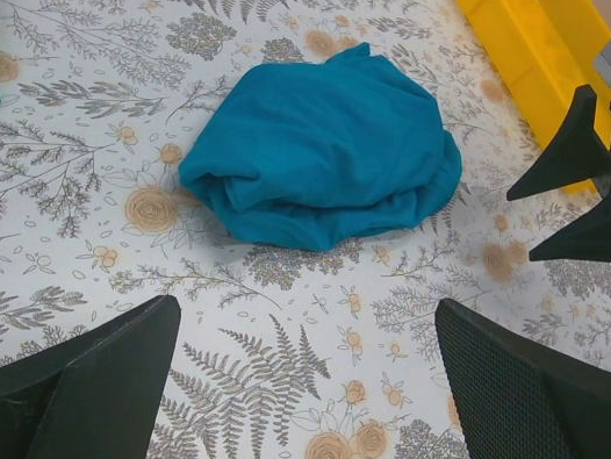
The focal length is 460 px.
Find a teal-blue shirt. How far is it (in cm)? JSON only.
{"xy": [315, 155], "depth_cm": 36.6}
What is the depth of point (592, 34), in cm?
72.8
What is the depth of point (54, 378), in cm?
8.0
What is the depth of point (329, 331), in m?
0.386
